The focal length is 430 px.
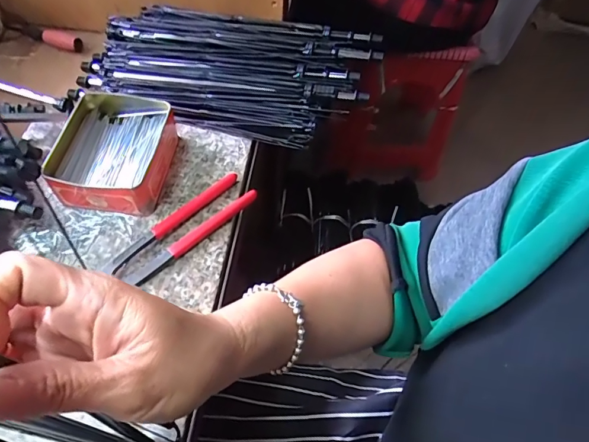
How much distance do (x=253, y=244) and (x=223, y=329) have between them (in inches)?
35.89

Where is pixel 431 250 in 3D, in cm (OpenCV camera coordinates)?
(10.0, 2.1, 31.3)

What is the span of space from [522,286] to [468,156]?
6.405 feet

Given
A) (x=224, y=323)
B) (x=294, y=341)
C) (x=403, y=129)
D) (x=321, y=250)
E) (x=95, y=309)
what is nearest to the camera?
(x=95, y=309)

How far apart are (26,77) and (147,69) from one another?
19.5 cm

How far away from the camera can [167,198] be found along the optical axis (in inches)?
17.76

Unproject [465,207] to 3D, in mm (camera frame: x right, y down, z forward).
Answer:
(122, -10, 306)

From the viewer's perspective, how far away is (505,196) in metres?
0.280

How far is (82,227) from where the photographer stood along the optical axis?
0.426 metres

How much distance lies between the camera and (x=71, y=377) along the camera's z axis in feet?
0.547

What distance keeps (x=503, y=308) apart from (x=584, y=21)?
2.093 metres

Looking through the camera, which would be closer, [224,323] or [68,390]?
[68,390]

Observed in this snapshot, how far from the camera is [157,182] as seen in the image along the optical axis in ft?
1.448

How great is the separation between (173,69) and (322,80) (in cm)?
17.9

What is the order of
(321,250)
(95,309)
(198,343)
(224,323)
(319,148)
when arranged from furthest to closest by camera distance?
(319,148)
(321,250)
(224,323)
(198,343)
(95,309)

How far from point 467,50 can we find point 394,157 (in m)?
0.452

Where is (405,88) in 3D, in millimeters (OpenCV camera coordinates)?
(339, -406, 1311)

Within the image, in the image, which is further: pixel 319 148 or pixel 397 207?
pixel 319 148

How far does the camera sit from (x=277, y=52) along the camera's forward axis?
50.5cm

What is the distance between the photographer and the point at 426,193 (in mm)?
2062

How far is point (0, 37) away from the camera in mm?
595

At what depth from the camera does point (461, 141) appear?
6.441ft

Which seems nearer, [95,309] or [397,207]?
[95,309]
